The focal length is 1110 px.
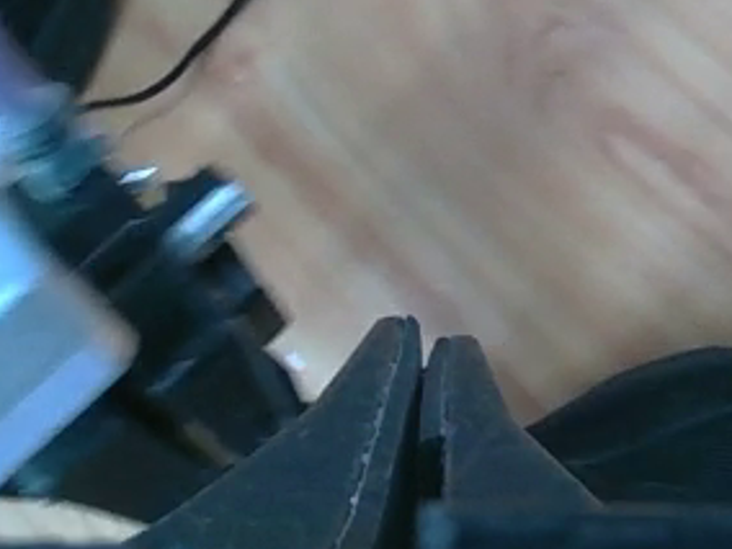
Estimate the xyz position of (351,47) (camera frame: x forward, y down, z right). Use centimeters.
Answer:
(43.1, -8.9, -0.4)

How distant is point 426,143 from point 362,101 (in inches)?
1.30

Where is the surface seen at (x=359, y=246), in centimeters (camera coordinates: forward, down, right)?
(42.5, -1.1, -0.1)

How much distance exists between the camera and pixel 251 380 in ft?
0.80

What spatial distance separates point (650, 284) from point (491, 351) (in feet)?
0.21

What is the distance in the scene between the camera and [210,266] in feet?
0.90

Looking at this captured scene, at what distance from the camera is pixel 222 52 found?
18.15 inches

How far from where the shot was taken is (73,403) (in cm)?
18.0

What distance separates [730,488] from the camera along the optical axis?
11.39 inches

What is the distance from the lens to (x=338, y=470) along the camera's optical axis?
95mm

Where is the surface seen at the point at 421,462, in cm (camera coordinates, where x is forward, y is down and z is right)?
(9.9, 1.7, 0.5)

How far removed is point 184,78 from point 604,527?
0.45 meters

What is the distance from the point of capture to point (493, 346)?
0.40 metres

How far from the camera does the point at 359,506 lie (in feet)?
0.29

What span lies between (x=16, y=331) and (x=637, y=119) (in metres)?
0.26

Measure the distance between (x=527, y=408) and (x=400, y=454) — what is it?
0.30 metres

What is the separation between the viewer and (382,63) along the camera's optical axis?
1.392 ft
